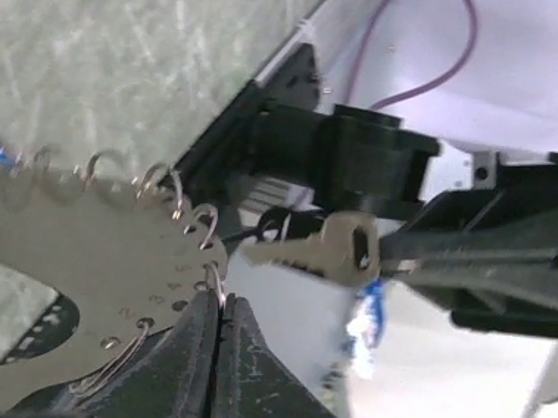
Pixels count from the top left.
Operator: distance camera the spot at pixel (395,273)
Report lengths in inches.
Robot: Close to 8.5 in.
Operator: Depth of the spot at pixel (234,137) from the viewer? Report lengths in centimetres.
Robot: Somewhere near 51.4 cm.
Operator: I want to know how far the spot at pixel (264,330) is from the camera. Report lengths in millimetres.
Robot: About 683 mm.
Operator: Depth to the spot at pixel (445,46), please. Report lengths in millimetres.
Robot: Its depth is about 747 mm.
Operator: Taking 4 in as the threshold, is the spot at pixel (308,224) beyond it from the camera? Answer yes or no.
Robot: Yes
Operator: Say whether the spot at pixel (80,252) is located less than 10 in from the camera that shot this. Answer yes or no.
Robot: Yes
